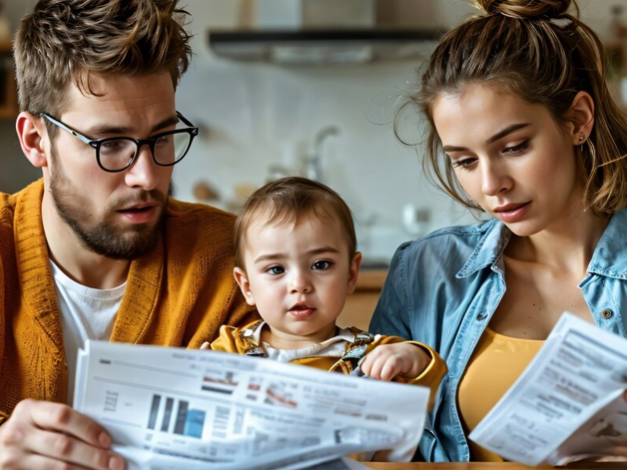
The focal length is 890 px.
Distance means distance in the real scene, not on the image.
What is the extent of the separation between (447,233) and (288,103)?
3.07m

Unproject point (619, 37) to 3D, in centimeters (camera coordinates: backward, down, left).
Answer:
(-473, -106, -163)

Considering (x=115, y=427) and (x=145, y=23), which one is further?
(x=145, y=23)

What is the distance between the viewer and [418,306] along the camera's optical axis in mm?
1740

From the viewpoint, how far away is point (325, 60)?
4646 mm

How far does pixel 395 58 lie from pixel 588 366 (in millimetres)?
3787

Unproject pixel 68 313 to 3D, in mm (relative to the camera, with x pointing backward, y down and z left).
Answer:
(-1670, 149, 463)

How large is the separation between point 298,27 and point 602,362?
142 inches

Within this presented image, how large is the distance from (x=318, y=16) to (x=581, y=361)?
12.0ft

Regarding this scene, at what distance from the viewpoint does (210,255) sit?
172 cm

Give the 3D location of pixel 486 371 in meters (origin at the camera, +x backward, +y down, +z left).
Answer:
(-1.62, 0.25, -0.32)

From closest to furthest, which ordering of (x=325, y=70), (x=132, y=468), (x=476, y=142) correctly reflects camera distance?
(x=132, y=468) < (x=476, y=142) < (x=325, y=70)

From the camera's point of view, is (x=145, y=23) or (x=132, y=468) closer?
(x=132, y=468)

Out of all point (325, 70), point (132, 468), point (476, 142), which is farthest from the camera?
point (325, 70)

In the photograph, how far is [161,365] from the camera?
1.08 metres

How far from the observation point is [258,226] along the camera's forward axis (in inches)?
63.1

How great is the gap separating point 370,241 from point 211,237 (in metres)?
2.97

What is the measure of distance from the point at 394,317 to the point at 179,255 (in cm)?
44

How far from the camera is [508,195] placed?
155cm

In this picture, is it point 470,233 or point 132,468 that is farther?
point 470,233

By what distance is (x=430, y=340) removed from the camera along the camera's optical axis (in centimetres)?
171

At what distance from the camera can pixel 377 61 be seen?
4.78 metres

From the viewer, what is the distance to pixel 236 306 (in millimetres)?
1715
